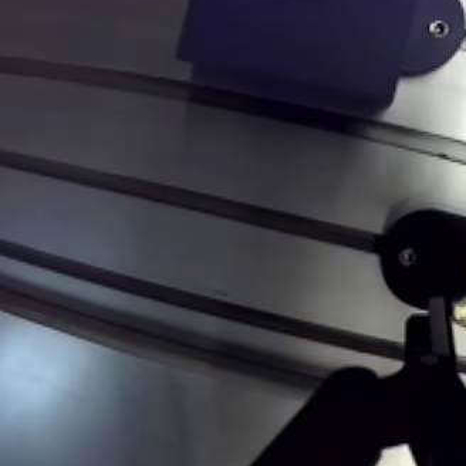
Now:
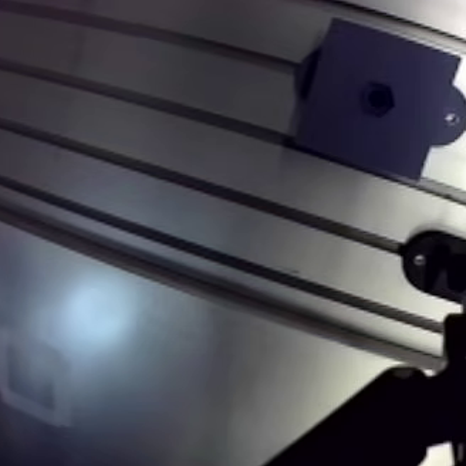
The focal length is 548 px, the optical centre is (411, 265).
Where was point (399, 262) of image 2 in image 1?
[376, 263]
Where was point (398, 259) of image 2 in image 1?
[374, 259]
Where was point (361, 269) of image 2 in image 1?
[318, 280]
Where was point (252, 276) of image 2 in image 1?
[161, 304]
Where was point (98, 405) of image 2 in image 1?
out of view
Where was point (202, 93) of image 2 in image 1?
[77, 41]
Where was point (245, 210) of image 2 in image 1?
[141, 206]
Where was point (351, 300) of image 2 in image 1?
[309, 330]
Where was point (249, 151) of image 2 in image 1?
[141, 115]
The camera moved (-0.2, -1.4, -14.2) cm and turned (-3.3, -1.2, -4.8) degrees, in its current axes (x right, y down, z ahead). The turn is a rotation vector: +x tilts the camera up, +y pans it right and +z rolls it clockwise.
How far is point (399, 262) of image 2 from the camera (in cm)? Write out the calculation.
Match in image 1: (376, 263)
Lens distortion: small
Corrected for the turn = (376, 263) rotated by (3.3, 1.2, 4.8) degrees = (389, 229)
Parallax in y = 229 - 262 = -33 px
Pixels from centre = 229 - 265 = -36 px
Depth = (focal length × move down - pixels from centre × move ahead) / parallax = (548 × (-1.4) - (-36) × (-14.2)) / (-33) = (-767.2 - 511.2) / (-33) = -1278.4 / (-33) = 38.7 cm
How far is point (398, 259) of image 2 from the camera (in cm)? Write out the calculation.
Match in image 1: (374, 259)
Lens distortion: small
Corrected for the turn = (374, 259) rotated by (3.3, 1.2, 4.8) degrees = (387, 225)
Parallax in y = 225 - 259 = -34 px
Pixels from centre = 225 - 265 = -40 px
Depth = (focal length × move down - pixels from centre × move ahead) / parallax = (548 × (-1.4) - (-40) × (-14.2)) / (-34) = (-767.2 - 568) / (-34) = -1335.2 / (-34) = 39.3 cm
